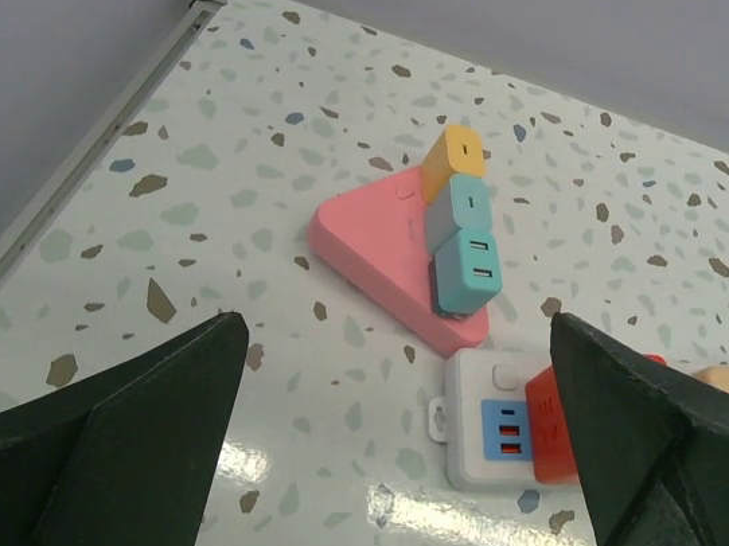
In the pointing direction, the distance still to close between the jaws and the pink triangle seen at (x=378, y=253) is 13 centimeters.
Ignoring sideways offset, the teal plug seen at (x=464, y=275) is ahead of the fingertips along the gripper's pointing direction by 10 centimeters.
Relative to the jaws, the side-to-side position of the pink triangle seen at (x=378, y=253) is 2 centimeters left.
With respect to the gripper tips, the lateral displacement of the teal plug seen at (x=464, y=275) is 3 centimeters right.
